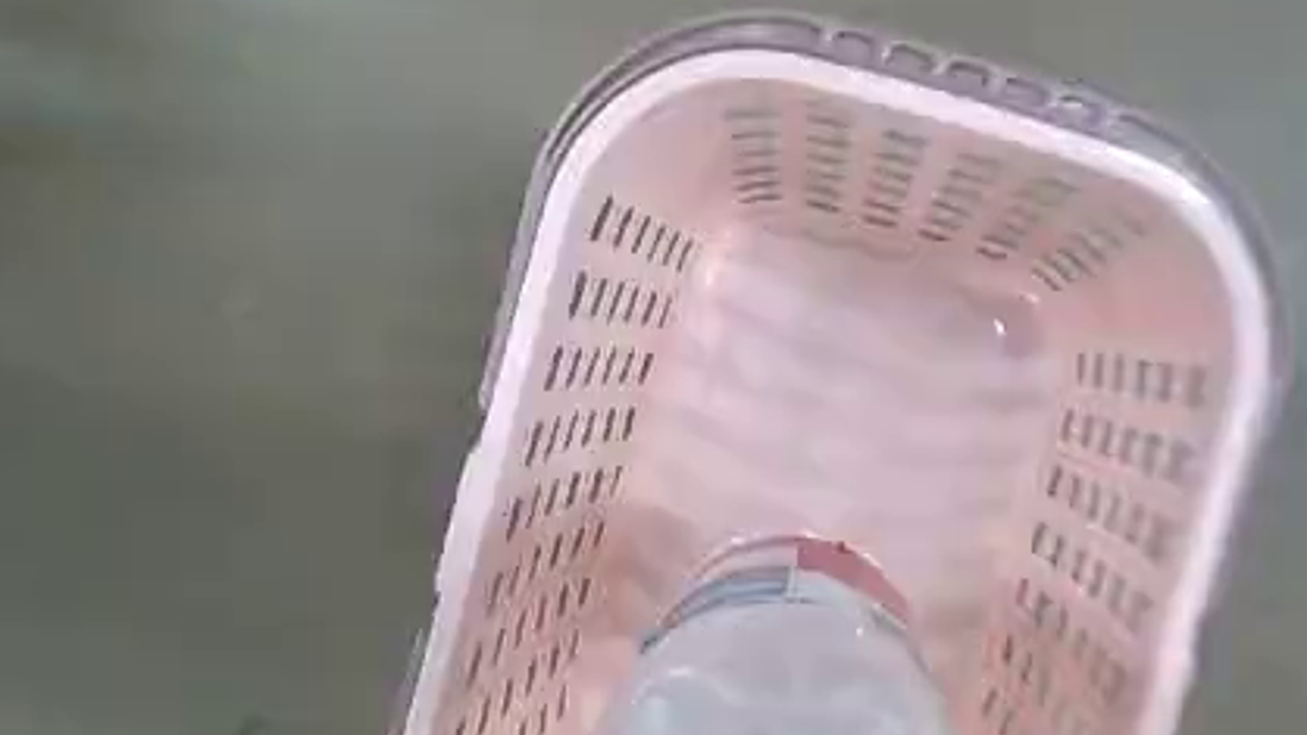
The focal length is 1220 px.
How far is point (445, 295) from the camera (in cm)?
48.1
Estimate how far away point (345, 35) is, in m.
0.477
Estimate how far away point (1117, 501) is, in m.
0.379
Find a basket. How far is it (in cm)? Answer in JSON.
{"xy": [927, 308], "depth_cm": 47.7}
